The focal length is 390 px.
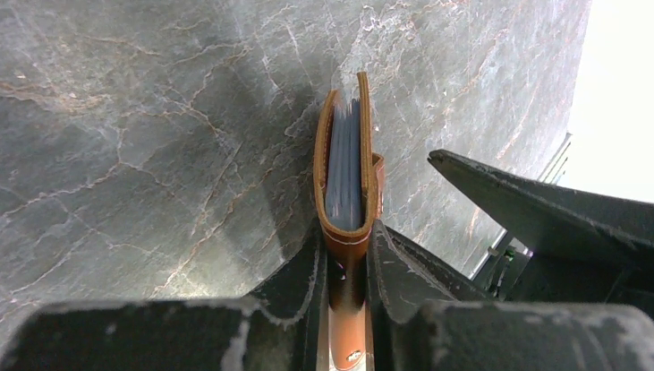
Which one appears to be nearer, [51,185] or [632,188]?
[51,185]

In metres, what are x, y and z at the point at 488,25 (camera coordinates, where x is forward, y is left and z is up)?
(0.260, -0.114, 0.112)

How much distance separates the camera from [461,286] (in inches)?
5.59

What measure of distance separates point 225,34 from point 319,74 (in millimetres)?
45

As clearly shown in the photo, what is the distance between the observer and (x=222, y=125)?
0.132 metres

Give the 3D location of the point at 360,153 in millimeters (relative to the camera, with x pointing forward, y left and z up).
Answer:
(119, -10, 10)

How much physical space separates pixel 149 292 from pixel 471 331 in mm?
124

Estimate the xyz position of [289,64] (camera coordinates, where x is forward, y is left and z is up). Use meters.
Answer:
(0.144, 0.014, 0.045)

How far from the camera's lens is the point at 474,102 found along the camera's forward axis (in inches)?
10.97

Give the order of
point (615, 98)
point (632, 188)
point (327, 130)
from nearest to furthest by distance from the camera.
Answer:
point (327, 130), point (615, 98), point (632, 188)

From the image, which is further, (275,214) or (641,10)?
(641,10)

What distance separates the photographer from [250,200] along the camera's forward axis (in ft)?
0.494

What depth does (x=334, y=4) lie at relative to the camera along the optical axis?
15.2 centimetres

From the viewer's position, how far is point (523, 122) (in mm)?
386

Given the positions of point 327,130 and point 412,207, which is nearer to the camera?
point 327,130

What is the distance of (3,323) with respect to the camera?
0.104 metres

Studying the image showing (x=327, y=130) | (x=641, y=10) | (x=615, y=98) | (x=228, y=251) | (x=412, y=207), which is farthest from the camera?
(x=615, y=98)

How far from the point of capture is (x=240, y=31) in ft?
0.414

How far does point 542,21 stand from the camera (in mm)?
343

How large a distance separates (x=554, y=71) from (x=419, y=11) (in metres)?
0.311

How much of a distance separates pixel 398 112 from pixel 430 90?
0.034 m
